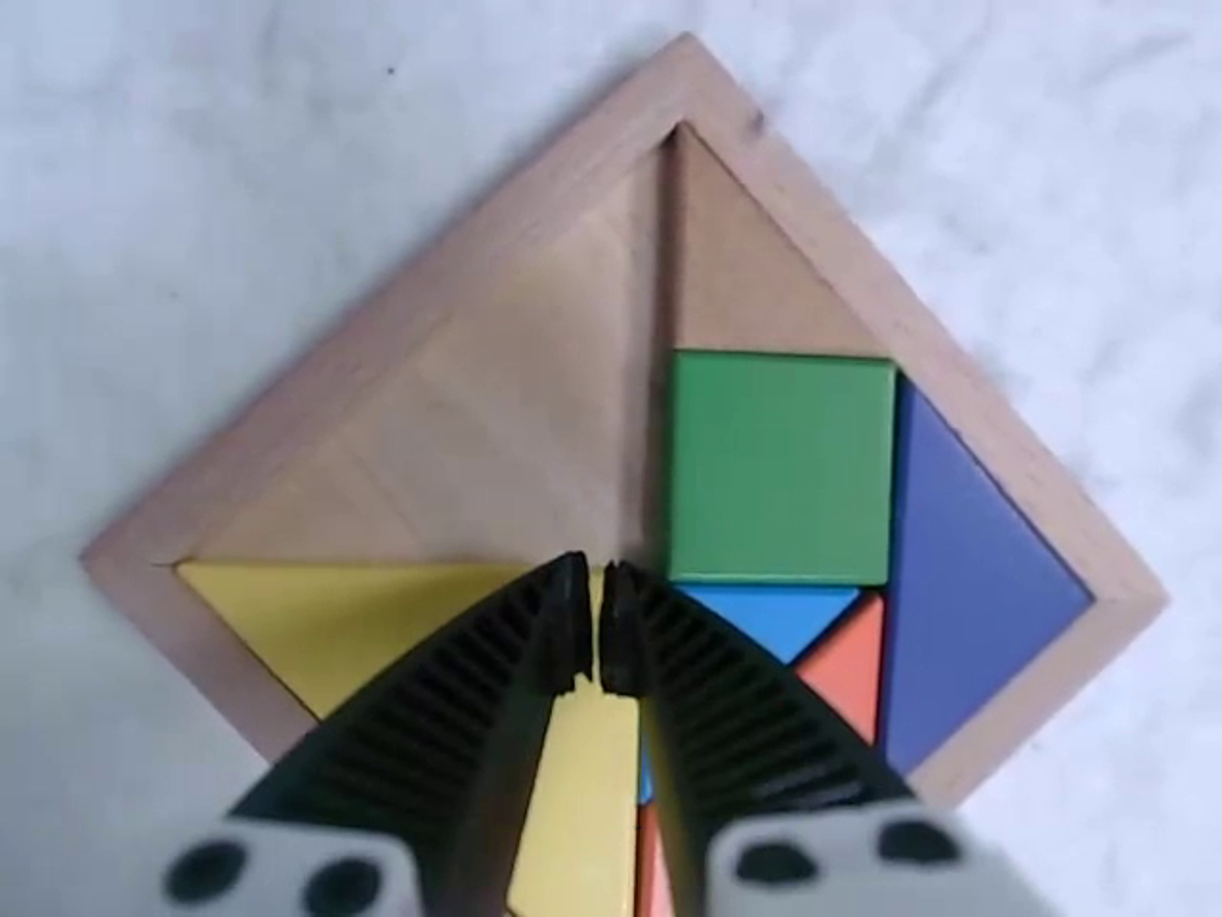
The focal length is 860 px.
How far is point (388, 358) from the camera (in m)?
0.132
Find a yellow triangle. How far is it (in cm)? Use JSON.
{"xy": [327, 621], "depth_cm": 13.1}
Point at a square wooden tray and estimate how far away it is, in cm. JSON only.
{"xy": [401, 318], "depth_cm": 13.2}
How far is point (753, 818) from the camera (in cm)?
8.0
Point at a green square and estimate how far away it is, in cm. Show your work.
Location: (779, 467)
Edge pixels: (774, 584), (786, 357)
Size in pixels = sqrt((786 - 774)**2 + (584 - 357)**2) = 227 px
Real size ~ 3.5 cm
Depth = focal length * real size / size in pixels = 860 * 3.5 / 227 = 13.3 cm
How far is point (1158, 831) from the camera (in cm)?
15.1
